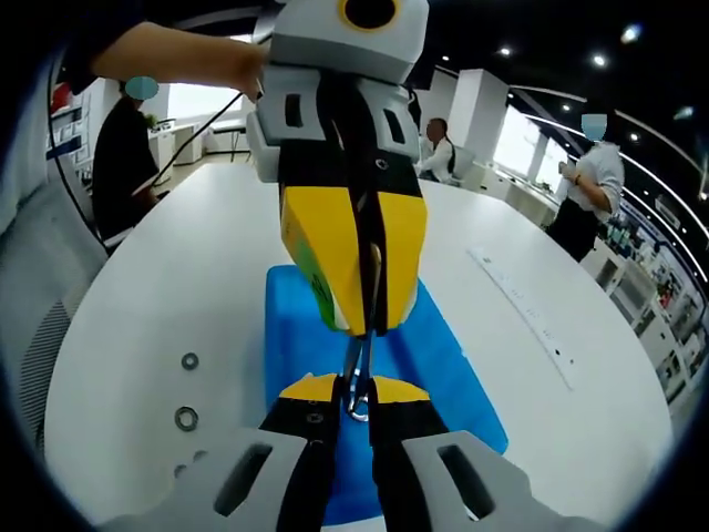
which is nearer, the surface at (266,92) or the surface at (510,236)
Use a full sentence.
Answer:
Measured from the camera, the closer of the surface at (266,92) and the surface at (510,236) is the surface at (266,92).
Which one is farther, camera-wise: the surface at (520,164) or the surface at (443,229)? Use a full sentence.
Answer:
Measured from the camera, the farther of the surface at (520,164) and the surface at (443,229) is the surface at (520,164).
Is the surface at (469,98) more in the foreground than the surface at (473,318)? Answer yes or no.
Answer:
no
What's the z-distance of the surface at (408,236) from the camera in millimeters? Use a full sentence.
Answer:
The depth at the surface at (408,236) is 79 mm.
